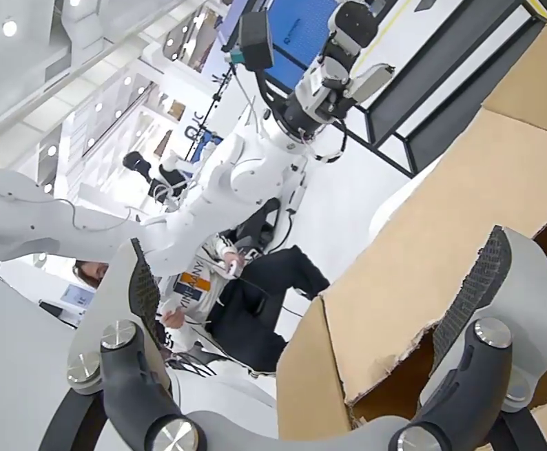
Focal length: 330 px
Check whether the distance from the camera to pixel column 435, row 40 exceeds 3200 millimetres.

No.

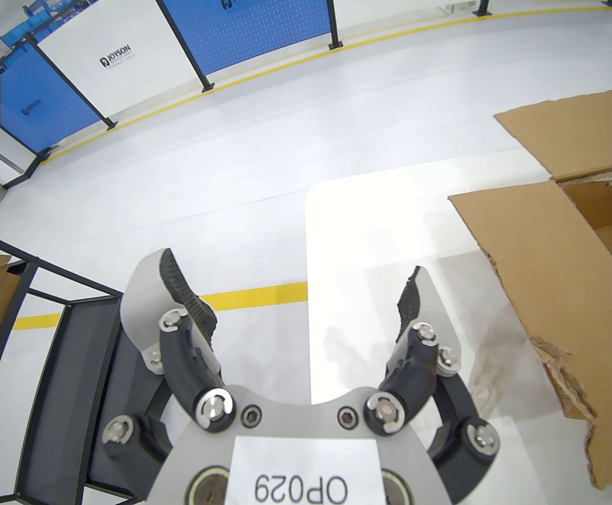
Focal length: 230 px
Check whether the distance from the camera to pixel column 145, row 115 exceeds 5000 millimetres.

No.

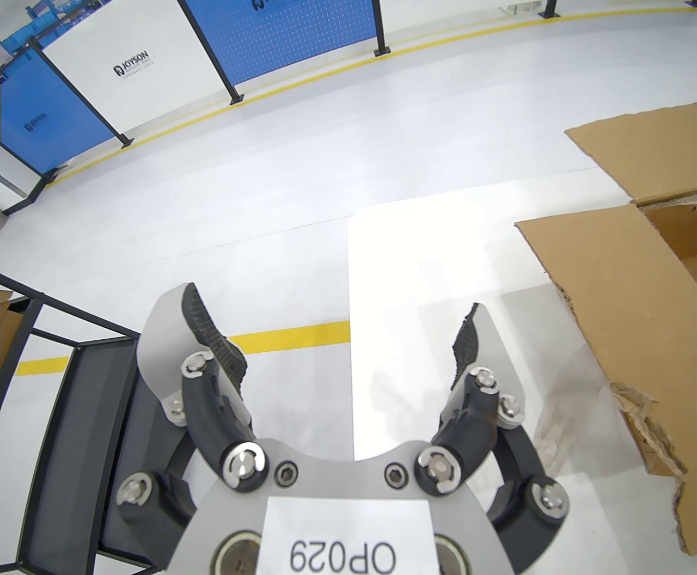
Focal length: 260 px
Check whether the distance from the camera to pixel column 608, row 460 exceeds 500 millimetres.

No.

